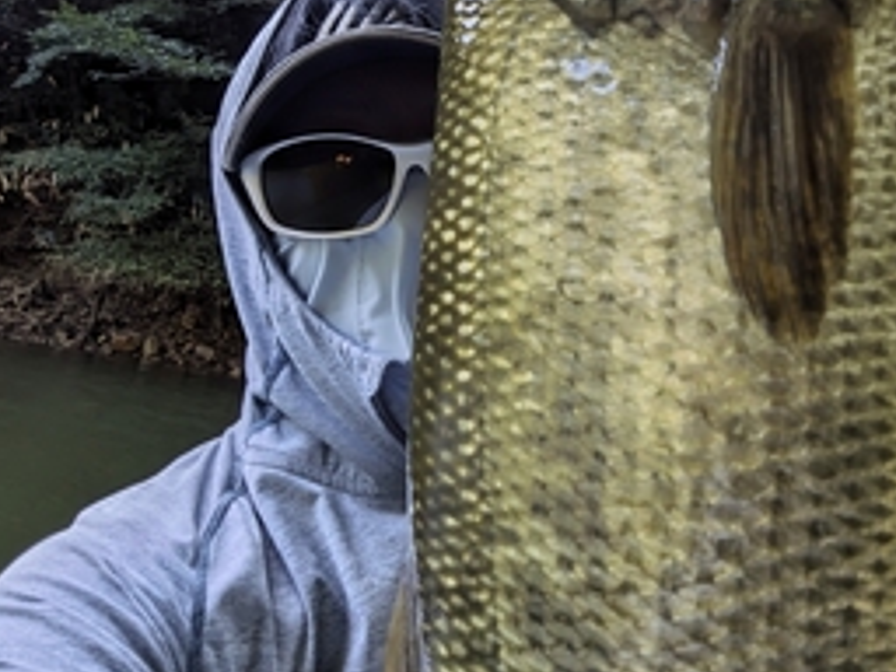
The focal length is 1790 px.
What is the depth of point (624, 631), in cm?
51.9
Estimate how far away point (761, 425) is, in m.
0.52
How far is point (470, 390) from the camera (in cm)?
54.7
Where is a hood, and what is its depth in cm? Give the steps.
Position in the image: (285, 316)
Endpoints: (257, 36), (334, 463)
Apparent size = sqrt((334 - 257)**2 + (463 - 36)**2) = 434 px
True size ~ 16.9 cm
Depth = focal length * true size / apparent size = 1790 * 16.9 / 434 = 69.7 cm
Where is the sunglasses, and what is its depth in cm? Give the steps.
Position in the image: (330, 183)
Endpoints: (246, 190), (428, 173)
Apparent size = sqrt((428 - 246)**2 + (190 - 173)**2) = 183 px
True size ~ 7.2 cm
Depth = focal length * true size / apparent size = 1790 * 7.2 / 183 = 70.4 cm
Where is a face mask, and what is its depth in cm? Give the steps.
Position in the image: (365, 278)
Endpoints: (337, 330), (425, 176)
Apparent size = sqrt((425 - 337)**2 + (330 - 176)**2) = 177 px
True size ~ 7.1 cm
Depth = focal length * true size / apparent size = 1790 * 7.1 / 177 = 71.8 cm
